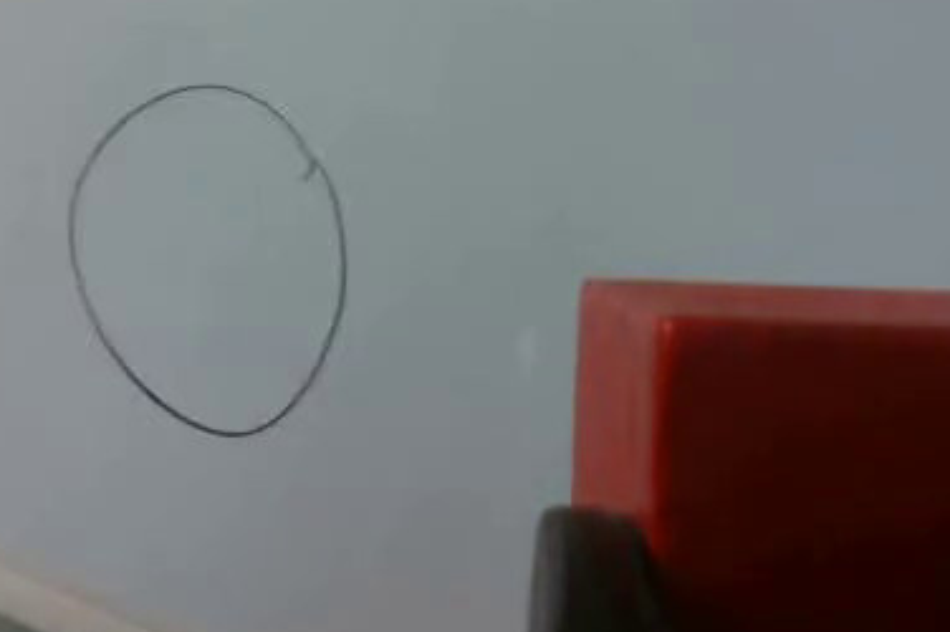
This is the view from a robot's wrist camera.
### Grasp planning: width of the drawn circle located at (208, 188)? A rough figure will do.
approximately 0.09 meters

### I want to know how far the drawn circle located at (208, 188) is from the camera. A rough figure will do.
approximately 0.50 meters

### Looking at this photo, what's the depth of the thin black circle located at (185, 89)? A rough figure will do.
approximately 0.52 meters

